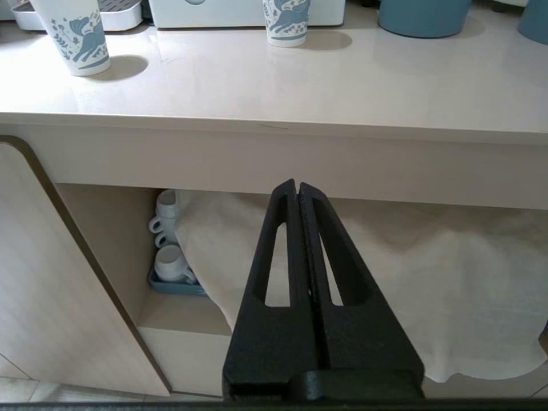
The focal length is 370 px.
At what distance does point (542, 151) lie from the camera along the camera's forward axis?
1.183 feet

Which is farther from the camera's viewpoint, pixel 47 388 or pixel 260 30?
pixel 47 388

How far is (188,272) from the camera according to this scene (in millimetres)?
762

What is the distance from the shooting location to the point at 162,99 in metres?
0.40

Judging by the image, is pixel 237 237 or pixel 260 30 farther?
pixel 237 237

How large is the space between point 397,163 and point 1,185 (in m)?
0.48

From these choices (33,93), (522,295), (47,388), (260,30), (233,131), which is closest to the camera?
(233,131)

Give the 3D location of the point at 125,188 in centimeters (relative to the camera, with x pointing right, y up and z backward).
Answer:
(-26.6, 3.0, -66.2)

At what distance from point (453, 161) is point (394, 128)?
2.99 inches

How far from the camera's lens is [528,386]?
726mm

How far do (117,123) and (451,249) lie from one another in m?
0.54

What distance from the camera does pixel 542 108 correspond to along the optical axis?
1.234 feet

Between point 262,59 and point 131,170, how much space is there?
0.698 ft

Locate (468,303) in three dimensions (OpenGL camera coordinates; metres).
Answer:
(0.340, -0.173, -0.657)

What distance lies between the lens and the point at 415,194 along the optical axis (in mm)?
419

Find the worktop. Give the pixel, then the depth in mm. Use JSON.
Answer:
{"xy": [299, 85], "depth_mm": 416}

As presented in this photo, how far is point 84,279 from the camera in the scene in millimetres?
596

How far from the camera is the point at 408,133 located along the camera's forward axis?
36.0cm
